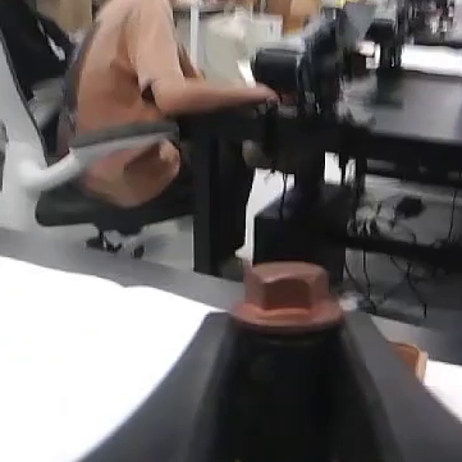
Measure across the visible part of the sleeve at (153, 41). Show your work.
Real size: about 12.0 cm
Edges: (127, 47), (175, 38)
Size in the image = sqrt((175 - 127)^2 + (47 - 38)^2) = 49 px
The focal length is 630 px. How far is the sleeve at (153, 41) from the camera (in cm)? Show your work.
Depth = focal length * real size / size in the image = 630 * 12.0 / 49 = 154.3 cm
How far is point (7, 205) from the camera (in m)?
1.59
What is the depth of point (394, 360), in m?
0.10
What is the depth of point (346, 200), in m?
2.06
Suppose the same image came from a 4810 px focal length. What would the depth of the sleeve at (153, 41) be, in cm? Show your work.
Depth = focal length * real size / size in the image = 4810 * 12.0 / 49 = 1178.0 cm
